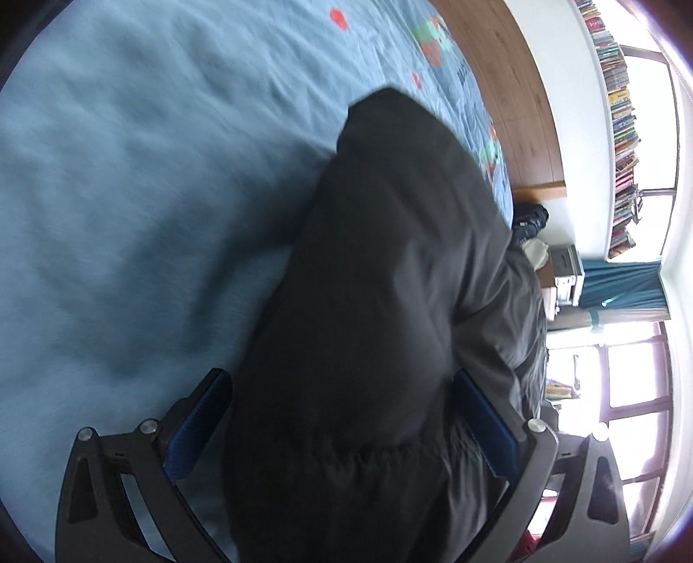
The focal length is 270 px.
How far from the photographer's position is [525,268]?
198 millimetres

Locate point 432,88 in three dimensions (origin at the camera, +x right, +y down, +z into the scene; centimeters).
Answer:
(25.1, -56.7, 55.1)

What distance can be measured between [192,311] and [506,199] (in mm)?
1369

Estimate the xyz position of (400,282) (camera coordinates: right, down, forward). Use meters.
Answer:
(0.016, -0.003, 0.074)

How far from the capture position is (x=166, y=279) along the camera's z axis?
0.09 meters

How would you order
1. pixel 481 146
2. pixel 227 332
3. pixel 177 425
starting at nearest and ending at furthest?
pixel 177 425 → pixel 227 332 → pixel 481 146

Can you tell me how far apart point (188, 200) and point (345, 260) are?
80 millimetres

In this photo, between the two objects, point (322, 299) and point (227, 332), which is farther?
point (227, 332)

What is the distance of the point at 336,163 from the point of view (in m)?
0.10

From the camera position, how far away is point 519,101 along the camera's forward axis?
0.85 meters

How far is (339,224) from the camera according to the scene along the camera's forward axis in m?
0.08

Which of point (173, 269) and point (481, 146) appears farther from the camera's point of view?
point (481, 146)

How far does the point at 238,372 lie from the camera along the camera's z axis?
12.0 centimetres

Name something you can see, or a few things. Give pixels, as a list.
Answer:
- wooden headboard (511, 87)

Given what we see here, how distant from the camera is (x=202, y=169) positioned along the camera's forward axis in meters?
0.10

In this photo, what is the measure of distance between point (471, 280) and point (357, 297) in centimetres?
7.6

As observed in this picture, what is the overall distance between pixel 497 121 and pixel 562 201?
733mm

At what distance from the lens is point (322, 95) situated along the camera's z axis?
0.585ft
